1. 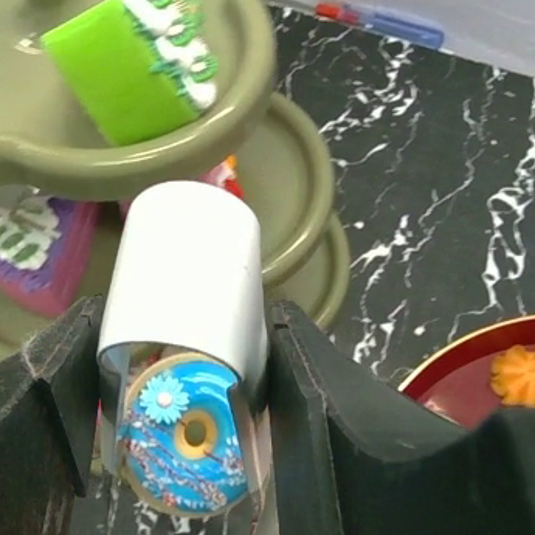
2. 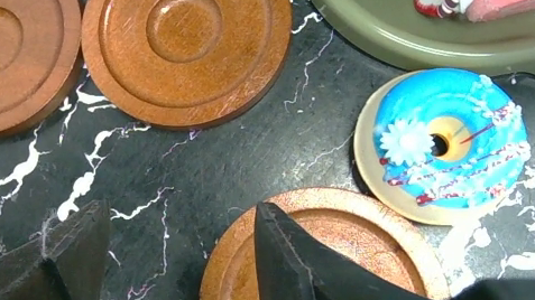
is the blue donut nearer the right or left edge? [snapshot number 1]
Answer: left
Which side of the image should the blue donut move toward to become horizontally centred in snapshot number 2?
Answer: left
